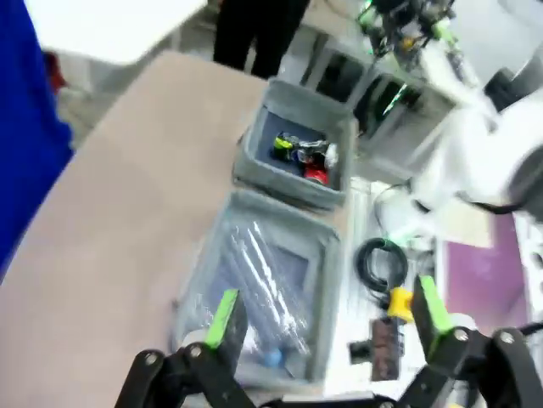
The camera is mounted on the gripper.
### Estimate the distance between the camera and point (324, 365). (in inches) No need to be exact. Leave out the unit.
16

### Tell me how far into the scene point (103, 94) sits, measured from the camera. (in inches) No need to be exact. Leave out the unit.
68

### Could you figure out which of point (172, 373) and point (151, 233) is farther away?
point (151, 233)

### What is the distance between point (81, 148) and point (172, 373), measured point to point, in inches? No need to be exact. Leave out the unit.
24

### For this image, is point (383, 289) less than 50 inches away from the camera? Yes or no?
Yes.

### Distance of point (70, 14) from the lens, in inches? No need to be exact. Leave out the unit.
33

### Find the distance between point (70, 14) and point (383, 289). (in inches) No need to be exact. Leave out the unit.
56

### Give me the range from the camera to point (81, 148). (in inches) No need to be exact. Leave out the unit.
22

